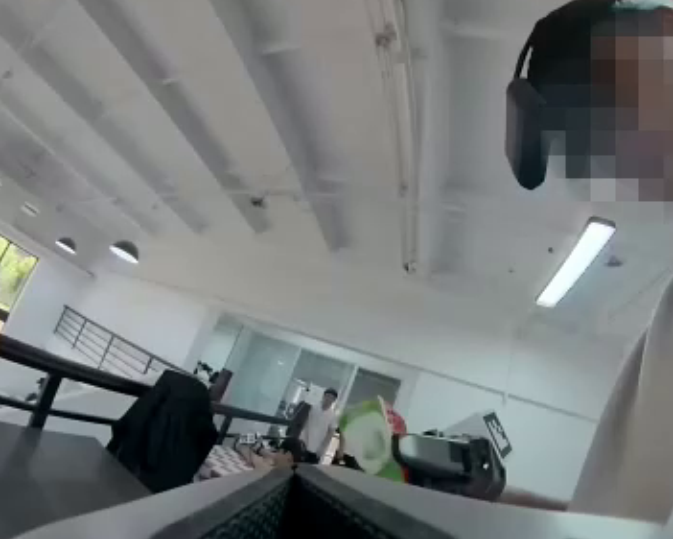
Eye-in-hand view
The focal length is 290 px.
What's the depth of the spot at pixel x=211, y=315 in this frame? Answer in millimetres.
3306

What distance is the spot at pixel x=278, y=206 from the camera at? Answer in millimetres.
2958

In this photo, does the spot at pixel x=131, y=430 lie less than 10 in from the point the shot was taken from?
no

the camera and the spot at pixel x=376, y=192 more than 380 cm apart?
no

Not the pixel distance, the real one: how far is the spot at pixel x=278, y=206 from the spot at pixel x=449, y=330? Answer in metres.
2.028

